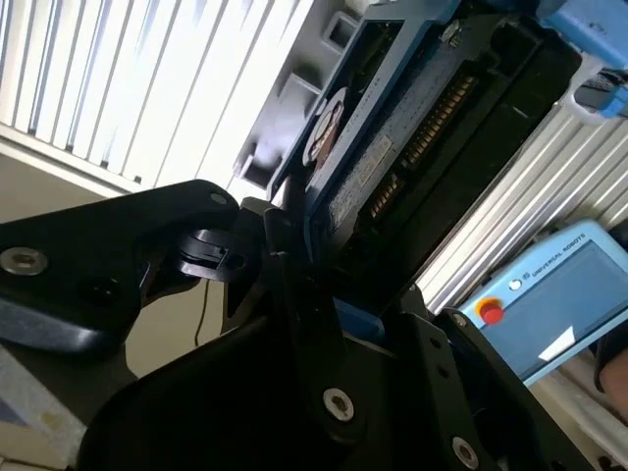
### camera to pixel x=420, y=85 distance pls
10.6 centimetres

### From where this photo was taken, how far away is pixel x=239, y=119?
43.7 centimetres

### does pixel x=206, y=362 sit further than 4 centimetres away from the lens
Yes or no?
Yes

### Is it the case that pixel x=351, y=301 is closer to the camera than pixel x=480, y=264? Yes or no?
Yes

